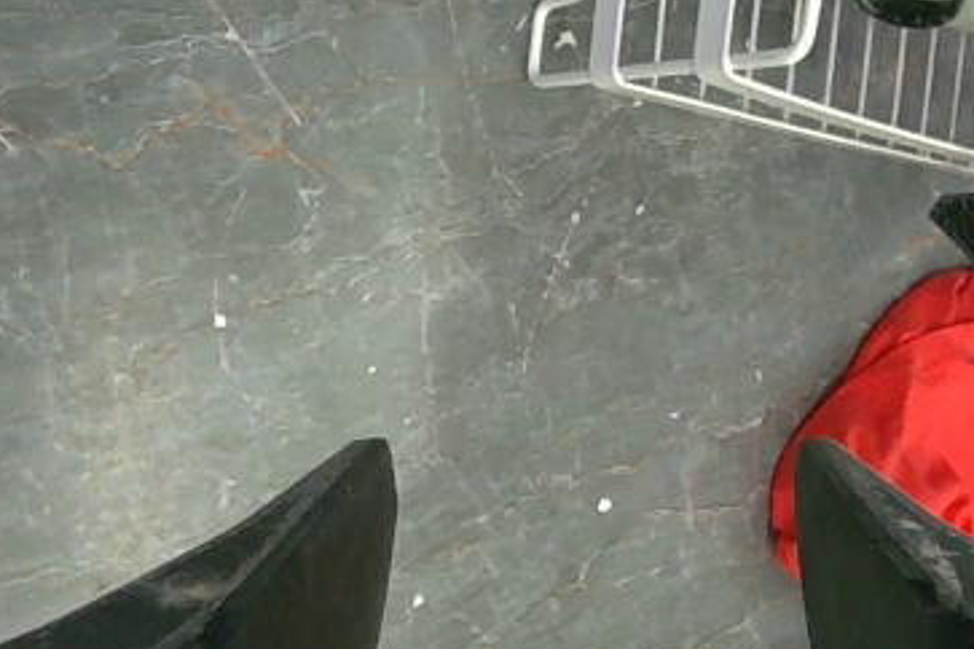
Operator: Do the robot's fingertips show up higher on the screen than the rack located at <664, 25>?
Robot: no
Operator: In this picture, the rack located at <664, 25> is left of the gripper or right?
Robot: right
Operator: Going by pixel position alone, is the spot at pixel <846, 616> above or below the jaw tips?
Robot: below
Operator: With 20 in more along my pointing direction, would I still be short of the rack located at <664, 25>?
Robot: no
